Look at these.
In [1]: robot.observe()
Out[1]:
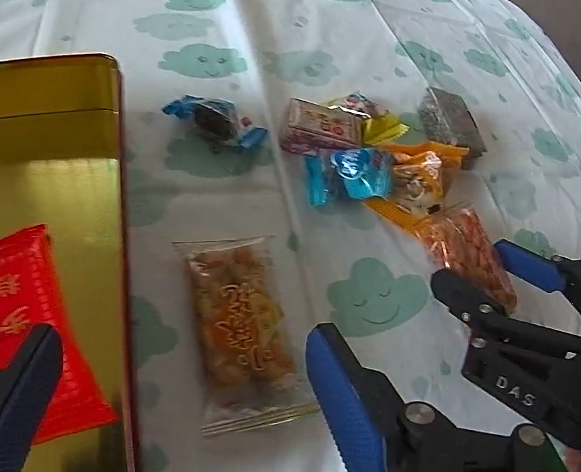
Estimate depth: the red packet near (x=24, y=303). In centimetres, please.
~16.9 centimeters
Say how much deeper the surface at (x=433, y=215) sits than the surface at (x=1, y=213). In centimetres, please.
~6.0 centimeters
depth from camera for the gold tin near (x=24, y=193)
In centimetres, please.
~21.0 centimeters
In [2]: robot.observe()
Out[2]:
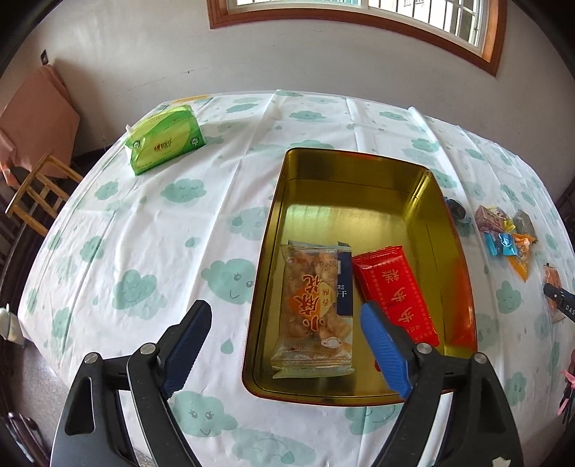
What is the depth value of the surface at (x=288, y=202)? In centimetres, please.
~25.1 centimeters
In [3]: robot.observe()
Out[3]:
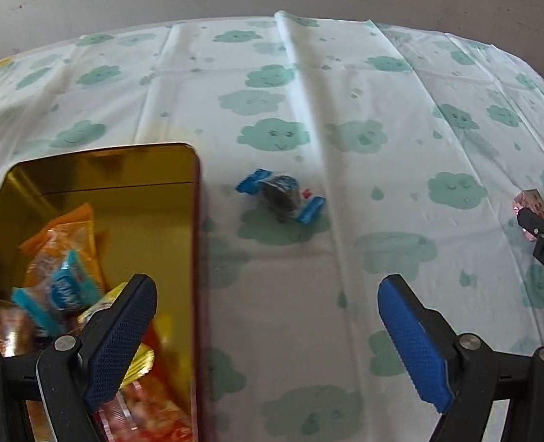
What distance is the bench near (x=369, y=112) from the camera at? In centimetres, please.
~31.1 centimeters
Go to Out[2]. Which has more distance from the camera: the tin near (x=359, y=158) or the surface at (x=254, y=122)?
The surface at (x=254, y=122)
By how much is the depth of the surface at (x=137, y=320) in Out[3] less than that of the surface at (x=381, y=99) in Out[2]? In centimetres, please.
82.5 centimeters
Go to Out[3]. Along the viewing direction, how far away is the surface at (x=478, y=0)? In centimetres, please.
~85.0 centimeters
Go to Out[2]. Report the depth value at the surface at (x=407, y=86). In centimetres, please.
~80.8 centimeters
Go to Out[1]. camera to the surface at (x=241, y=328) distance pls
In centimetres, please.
~19.1 centimeters
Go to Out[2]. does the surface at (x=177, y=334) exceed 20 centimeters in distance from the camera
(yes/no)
No
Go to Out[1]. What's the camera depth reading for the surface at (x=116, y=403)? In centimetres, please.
~17.4 centimeters
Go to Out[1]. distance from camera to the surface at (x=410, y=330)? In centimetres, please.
~23.6 centimeters
